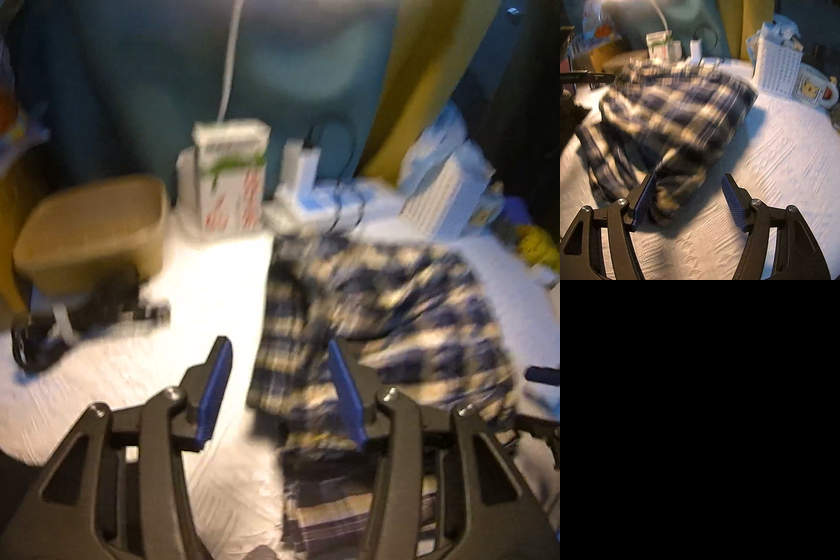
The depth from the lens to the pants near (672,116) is 148 millimetres.
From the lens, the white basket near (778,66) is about 204 millimetres away.
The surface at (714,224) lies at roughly 112 millimetres from the camera.
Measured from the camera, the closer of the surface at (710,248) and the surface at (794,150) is the surface at (710,248).
